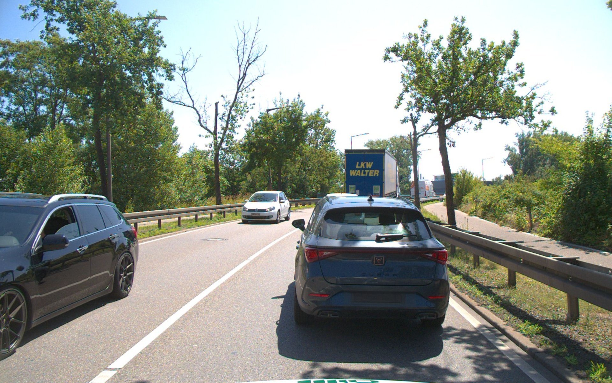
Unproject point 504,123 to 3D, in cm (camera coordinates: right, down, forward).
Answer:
(593, -191, 1577)

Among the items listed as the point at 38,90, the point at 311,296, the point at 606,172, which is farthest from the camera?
the point at 38,90

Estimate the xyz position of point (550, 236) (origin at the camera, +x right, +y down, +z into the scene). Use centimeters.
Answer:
(704, 136, 1511)

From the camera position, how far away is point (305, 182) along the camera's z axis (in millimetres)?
55509

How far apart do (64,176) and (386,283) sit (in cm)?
2393

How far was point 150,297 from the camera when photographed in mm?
7408

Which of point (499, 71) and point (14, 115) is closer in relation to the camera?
point (499, 71)

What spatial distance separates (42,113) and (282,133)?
18.4 m

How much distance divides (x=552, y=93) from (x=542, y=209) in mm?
4510

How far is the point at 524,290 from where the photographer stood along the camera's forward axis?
7324mm

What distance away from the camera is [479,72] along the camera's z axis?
13627 millimetres

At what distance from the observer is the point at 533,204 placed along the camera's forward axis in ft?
69.3

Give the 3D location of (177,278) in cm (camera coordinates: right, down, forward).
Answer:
(-233, 149, 895)

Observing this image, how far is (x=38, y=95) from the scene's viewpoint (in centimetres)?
3870

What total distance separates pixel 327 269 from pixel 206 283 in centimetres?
401

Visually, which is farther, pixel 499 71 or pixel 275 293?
pixel 499 71

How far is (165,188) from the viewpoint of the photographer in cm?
3049

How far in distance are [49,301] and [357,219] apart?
332 cm

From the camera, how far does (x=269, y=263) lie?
1096 centimetres

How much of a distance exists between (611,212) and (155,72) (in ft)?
48.1

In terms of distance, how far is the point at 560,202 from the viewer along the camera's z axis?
14327mm

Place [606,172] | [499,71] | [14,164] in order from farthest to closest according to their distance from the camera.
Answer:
[14,164] → [499,71] → [606,172]
